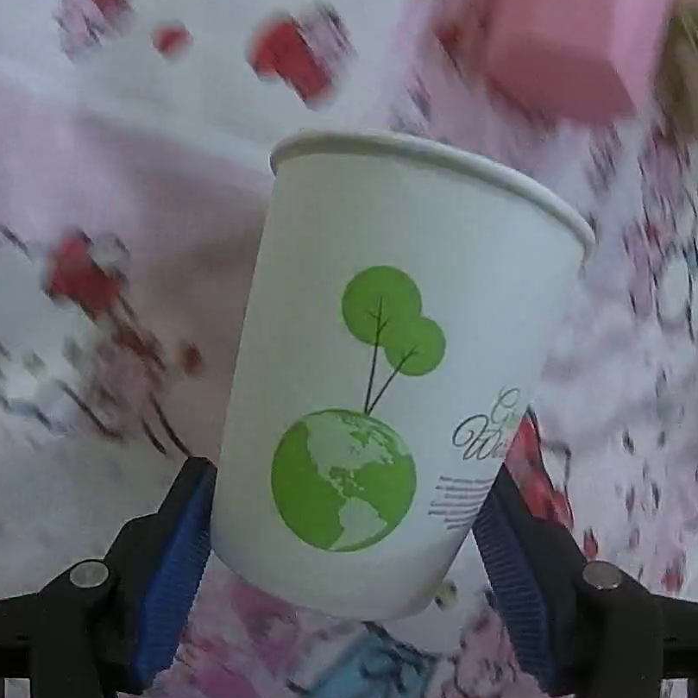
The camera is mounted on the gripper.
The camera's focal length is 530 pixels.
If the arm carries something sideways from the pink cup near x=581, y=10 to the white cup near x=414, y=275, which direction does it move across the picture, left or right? left
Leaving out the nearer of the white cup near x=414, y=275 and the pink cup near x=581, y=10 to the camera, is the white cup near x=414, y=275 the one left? no
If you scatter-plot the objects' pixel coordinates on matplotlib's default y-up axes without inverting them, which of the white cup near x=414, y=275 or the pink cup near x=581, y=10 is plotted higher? the white cup
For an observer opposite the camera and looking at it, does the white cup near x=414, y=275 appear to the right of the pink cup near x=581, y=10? yes
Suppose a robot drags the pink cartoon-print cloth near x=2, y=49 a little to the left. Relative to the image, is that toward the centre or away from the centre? away from the centre
